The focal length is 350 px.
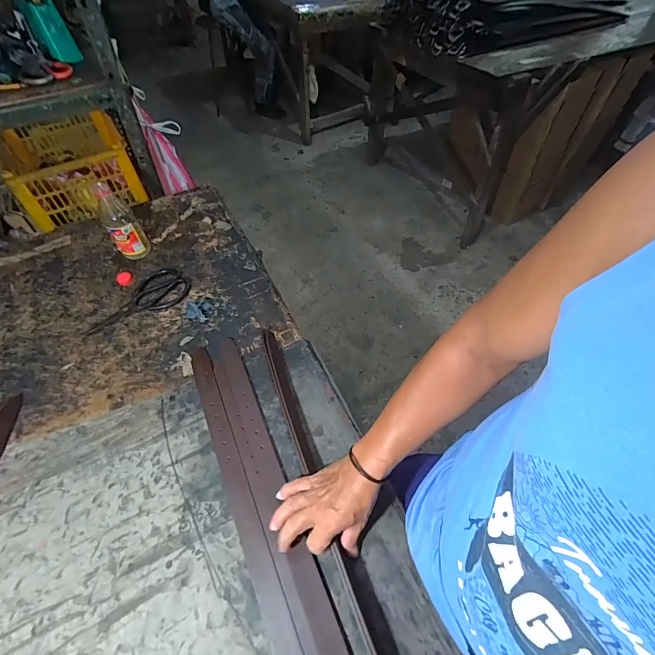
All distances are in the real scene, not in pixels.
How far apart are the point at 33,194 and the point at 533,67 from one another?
190.6 cm

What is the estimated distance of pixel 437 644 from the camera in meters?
0.42

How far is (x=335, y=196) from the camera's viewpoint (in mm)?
2403

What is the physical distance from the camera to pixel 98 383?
636 millimetres

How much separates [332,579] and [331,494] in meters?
0.12

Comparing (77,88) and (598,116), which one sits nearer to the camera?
(77,88)

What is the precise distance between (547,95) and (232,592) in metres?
2.15

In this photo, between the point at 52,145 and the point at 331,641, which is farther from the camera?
the point at 52,145

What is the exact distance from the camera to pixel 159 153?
37.41 inches

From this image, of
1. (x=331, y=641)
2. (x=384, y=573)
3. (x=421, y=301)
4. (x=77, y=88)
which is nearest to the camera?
(x=331, y=641)

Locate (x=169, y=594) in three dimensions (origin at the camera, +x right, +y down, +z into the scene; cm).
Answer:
(-20.6, 34.7, 45.2)

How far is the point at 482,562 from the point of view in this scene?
0.877 feet

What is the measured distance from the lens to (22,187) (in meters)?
0.87

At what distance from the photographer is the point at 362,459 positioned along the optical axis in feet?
1.47

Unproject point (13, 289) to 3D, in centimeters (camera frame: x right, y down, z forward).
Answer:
(-68.6, -8.1, 76.9)

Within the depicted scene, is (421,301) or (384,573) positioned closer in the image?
(384,573)

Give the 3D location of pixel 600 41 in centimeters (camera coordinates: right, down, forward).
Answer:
(132.8, -138.9, 173.6)

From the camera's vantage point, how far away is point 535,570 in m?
0.22

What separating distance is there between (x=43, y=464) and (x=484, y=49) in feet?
6.65

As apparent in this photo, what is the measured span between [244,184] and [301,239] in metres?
0.58

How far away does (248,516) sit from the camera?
505mm

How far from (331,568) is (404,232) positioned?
195.3 cm

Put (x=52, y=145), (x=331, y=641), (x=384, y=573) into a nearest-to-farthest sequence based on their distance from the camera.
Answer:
(x=331, y=641) → (x=384, y=573) → (x=52, y=145)
